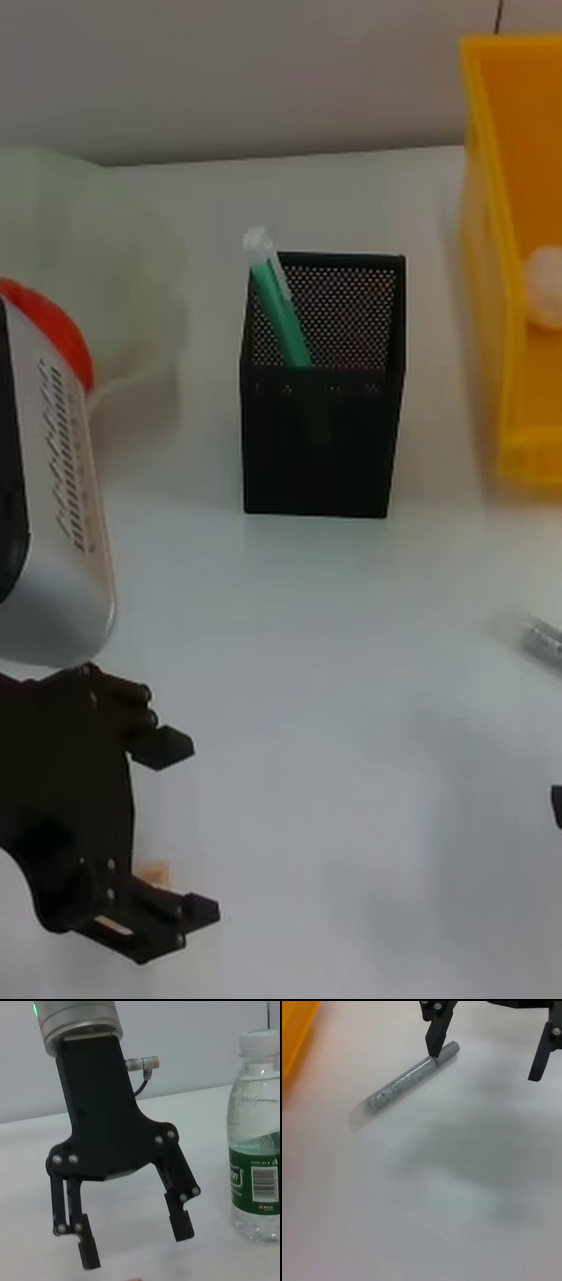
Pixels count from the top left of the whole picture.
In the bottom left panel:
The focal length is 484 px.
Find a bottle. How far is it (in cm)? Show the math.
Position in the image: (264, 1166)
Opposite edges: (259, 1031), (266, 1241)
Size in the image = √((266 - 259)² + (1241 - 1031)²) = 210 px
True size ≈ 17.7 cm
Depth = focal length × true size / size in the image = 484 × 17.7 / 210 = 40.8 cm
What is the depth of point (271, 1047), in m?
0.38
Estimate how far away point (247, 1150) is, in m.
0.40
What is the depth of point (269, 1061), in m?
0.39
